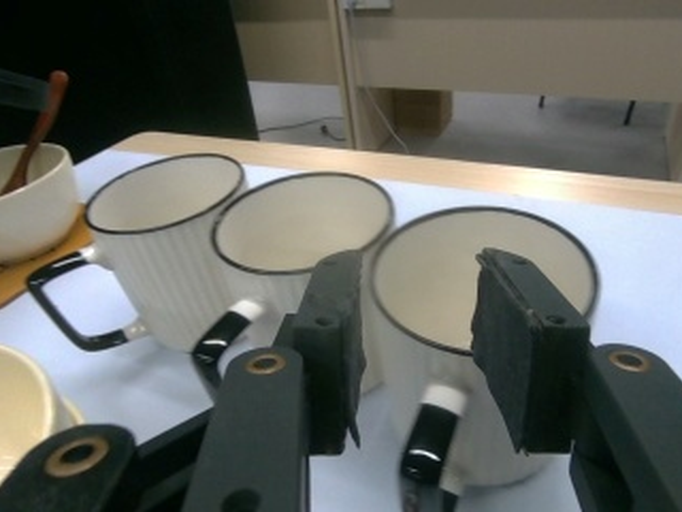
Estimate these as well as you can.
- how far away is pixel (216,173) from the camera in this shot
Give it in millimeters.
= 300
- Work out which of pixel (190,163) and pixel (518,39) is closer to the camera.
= pixel (190,163)
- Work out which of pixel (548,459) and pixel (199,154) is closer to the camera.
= pixel (548,459)
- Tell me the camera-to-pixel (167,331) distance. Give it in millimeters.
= 280
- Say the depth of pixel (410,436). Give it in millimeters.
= 141
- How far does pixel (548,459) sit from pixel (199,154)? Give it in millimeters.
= 262
